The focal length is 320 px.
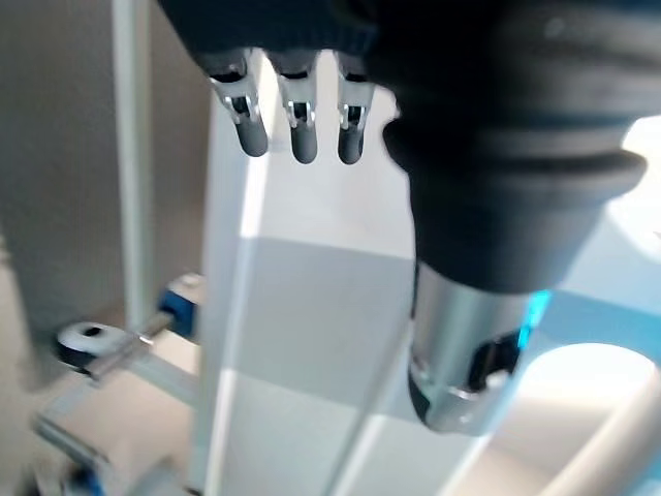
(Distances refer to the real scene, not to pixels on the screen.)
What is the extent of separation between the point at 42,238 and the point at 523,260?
65.4 cm

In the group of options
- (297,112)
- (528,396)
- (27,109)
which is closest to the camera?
(297,112)

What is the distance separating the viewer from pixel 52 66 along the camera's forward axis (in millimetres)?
419

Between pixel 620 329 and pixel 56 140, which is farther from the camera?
pixel 56 140

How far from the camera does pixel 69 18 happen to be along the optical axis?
1.356 feet

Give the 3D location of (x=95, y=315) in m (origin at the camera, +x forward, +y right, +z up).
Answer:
(0.631, -0.475, -0.098)

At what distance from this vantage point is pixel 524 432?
227 millimetres

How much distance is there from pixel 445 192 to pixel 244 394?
281mm

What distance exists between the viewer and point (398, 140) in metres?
0.07

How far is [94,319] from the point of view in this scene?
2.071ft

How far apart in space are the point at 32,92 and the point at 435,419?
59.4 cm

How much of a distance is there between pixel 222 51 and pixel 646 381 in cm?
25.4

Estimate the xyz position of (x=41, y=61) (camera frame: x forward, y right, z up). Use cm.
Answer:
(40.7, -38.0, 26.1)

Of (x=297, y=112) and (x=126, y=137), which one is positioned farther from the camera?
(x=126, y=137)

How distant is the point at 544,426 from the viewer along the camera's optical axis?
221 millimetres

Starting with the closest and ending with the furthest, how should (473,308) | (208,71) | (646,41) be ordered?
(646,41) < (473,308) < (208,71)

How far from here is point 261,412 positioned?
11.38 inches

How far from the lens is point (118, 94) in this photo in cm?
40.4

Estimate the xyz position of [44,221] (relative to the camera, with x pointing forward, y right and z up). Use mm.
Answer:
(487, -444, 66)

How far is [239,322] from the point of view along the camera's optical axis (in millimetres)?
260

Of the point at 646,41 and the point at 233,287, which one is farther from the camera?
the point at 233,287

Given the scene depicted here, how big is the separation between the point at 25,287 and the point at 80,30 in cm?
38.3

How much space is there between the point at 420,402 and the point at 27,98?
0.59 meters
